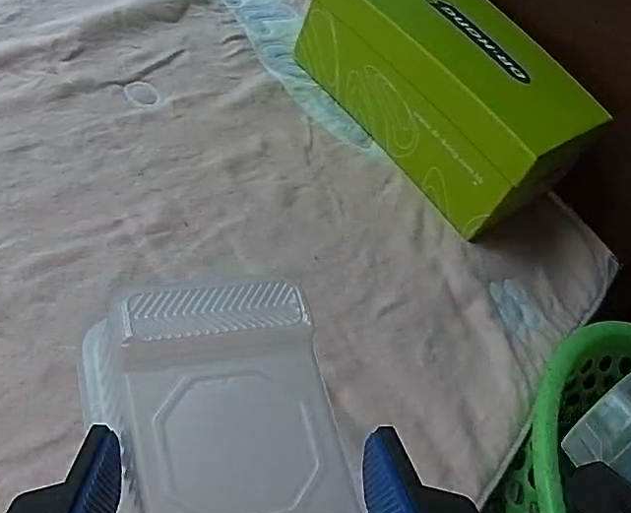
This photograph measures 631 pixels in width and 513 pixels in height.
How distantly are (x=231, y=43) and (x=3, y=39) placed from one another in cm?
17.1

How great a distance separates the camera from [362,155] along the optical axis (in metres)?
0.418

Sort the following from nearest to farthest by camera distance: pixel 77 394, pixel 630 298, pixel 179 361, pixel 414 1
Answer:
pixel 179 361
pixel 77 394
pixel 414 1
pixel 630 298

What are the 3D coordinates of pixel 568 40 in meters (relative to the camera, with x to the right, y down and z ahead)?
(0.212, -0.177, 0.447)

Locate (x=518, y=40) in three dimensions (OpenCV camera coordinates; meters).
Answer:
(0.160, -0.166, 0.432)

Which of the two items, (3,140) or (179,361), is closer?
(179,361)

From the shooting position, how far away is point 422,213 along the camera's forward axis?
404mm

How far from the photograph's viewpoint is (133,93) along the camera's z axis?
1.200ft

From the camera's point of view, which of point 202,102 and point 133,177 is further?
point 202,102

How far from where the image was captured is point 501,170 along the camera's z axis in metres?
0.365

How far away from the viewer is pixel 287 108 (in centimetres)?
41.7

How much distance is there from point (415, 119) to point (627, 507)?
0.292 meters

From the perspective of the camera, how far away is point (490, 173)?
1.218 feet

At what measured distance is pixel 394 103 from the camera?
40.9 cm

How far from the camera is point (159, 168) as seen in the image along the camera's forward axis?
33.3 centimetres

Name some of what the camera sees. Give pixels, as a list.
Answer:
- clear rectangular plastic clamshell container (228, 465)

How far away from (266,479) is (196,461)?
0.017 meters

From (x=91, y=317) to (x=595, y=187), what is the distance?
419 millimetres
